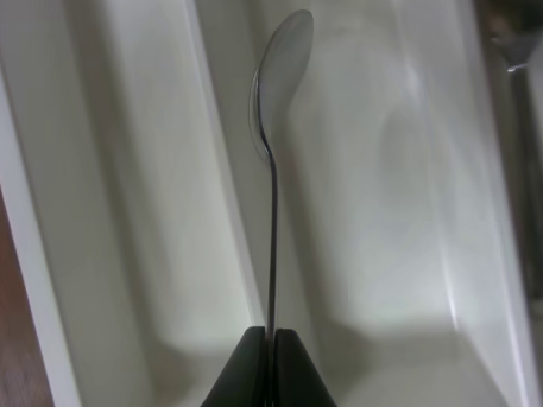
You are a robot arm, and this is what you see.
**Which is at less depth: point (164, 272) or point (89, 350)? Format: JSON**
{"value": "point (89, 350)"}

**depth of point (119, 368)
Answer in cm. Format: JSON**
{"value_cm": 21.1}

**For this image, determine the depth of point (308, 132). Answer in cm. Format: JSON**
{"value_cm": 20.3}

